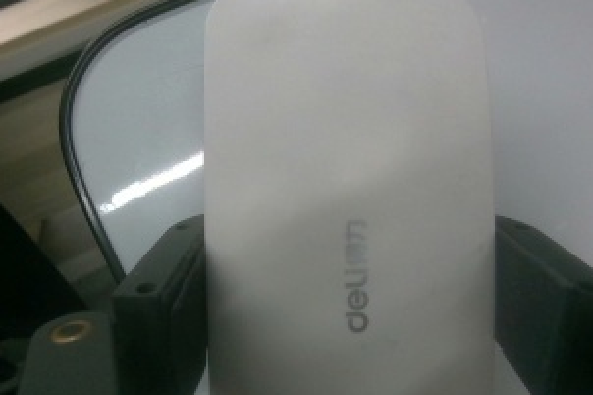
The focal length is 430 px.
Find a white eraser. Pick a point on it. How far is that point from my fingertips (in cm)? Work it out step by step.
Where the fingertips would meet: at (342, 244), depth ≈ 11.4 cm
White eraser: at (346, 177), depth ≈ 8.8 cm
Ahead = object depth - fingertip depth = 8.8 - 11.4 = -2.6 cm
Right of the fingertips ≈ -0.1 cm
Down from the fingertips ≈ -1.5 cm
Distance = √(ahead² + right² + down²) = √((-2.6)² + (-0.1)² + (-1.5)²) = 3.0 cm
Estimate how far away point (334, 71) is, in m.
0.091
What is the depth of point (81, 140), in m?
0.112
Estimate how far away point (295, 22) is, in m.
0.092
